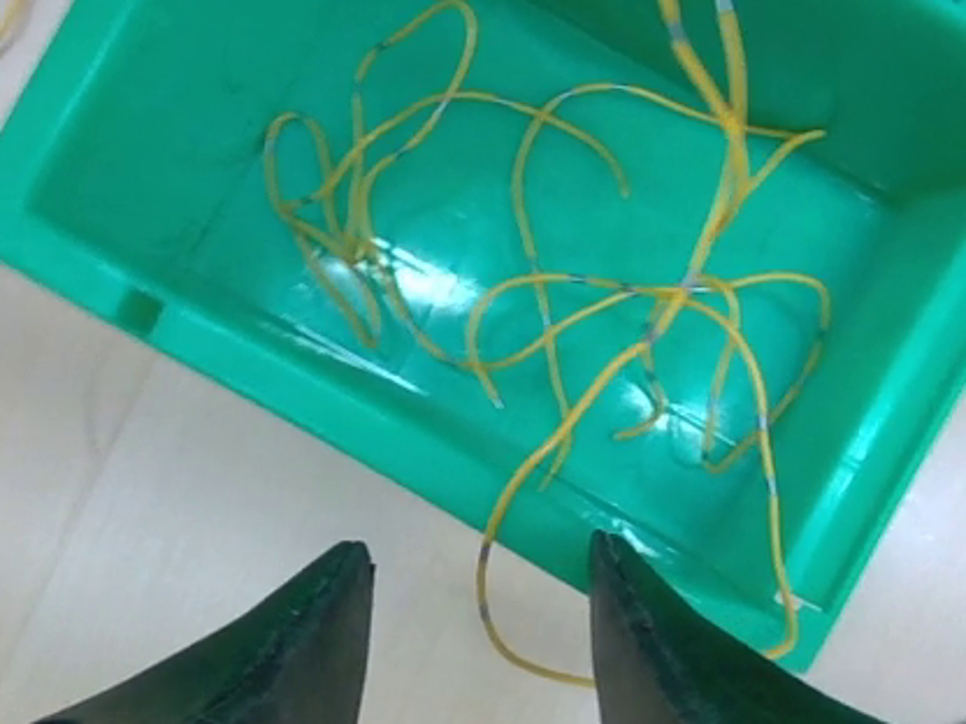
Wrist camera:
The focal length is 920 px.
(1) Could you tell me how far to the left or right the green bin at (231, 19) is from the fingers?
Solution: Lining my fingers up with the green bin at (231, 19) takes a sideways move of 5.0 centimetres to the left.
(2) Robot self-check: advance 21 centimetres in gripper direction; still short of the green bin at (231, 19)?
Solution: Nope.
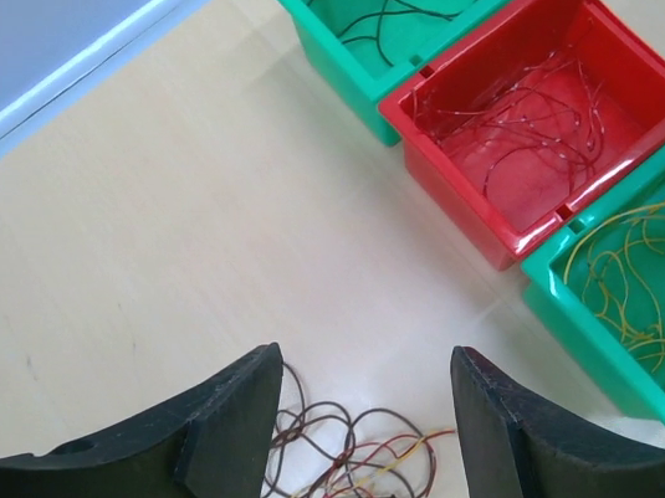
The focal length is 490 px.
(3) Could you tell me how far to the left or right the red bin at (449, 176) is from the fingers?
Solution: Lining my fingers up with the red bin at (449, 176) takes a sideways move of 4.1 centimetres to the right.
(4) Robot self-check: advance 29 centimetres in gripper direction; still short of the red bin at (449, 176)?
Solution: Nope.
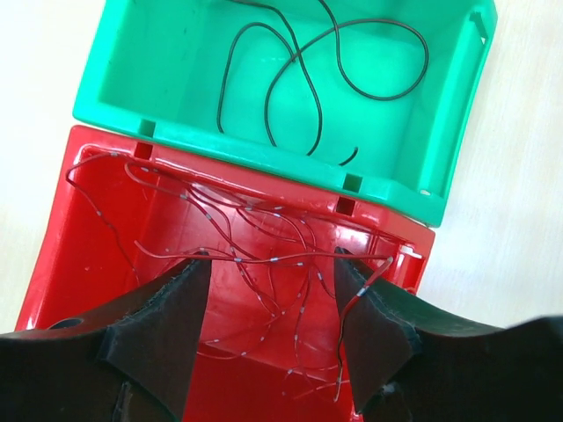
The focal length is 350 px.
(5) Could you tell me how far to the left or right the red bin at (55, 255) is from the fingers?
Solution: Lining my fingers up with the red bin at (55, 255) takes a sideways move of 9.3 centimetres to the left.
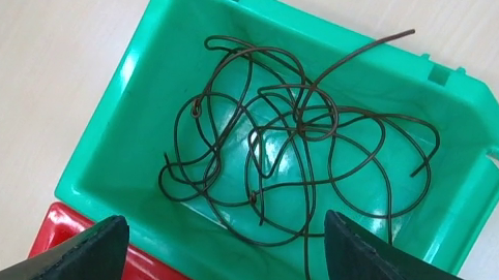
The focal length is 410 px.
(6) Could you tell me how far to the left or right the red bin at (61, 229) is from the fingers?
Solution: Lining my fingers up with the red bin at (61, 229) takes a sideways move of 7.5 centimetres to the left.
